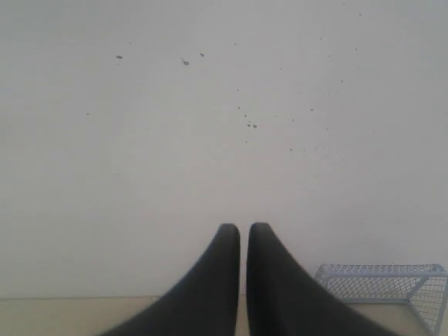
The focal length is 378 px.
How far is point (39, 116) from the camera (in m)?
0.568
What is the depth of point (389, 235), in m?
0.687
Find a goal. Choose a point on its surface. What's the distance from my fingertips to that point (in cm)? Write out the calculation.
Where the fingertips would meet: pixel (250, 268), depth ≈ 12.0 cm
Goal: pixel (385, 291), depth ≈ 69.8 cm
Forward = object depth - fingertip depth = 69.8 - 12.0 = 57.8 cm
Right of the fingertips ≈ 25.5 cm
Down from the fingertips ≈ 19.4 cm
Straight-line distance = √(forward² + right² + down²) = √(57.8² + 25.5² + 19.4²) = 66.1 cm
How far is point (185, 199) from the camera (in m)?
0.628
